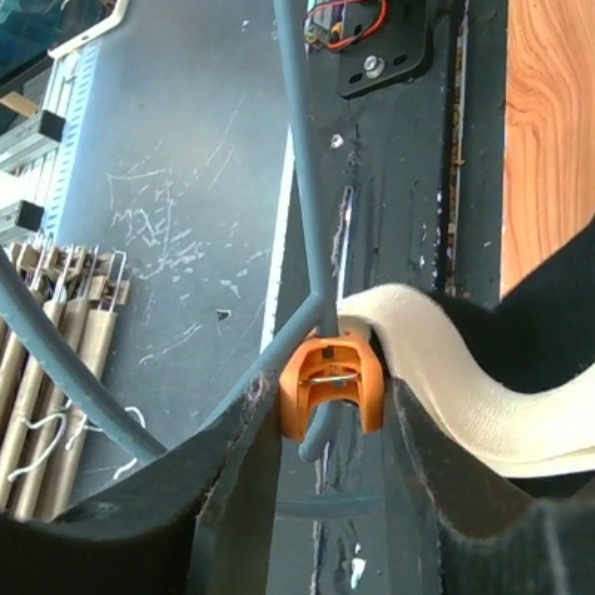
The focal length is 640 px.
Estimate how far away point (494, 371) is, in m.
0.241
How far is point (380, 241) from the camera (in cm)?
37.4
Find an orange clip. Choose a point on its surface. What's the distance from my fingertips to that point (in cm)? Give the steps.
Where the fingertips would meet: pixel (333, 393), depth ≈ 14.9 cm
Orange clip: pixel (330, 385), depth ≈ 14.2 cm
Ahead = object depth − fingertip depth = 14.2 − 14.9 = -0.7 cm
Right of the fingertips ≈ 0.0 cm
Down from the fingertips ≈ -0.3 cm
Straight-line distance = √(ahead² + right² + down²) = √((-0.7)² + 0.0² + (-0.3)²) = 0.8 cm
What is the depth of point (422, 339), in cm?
20.5
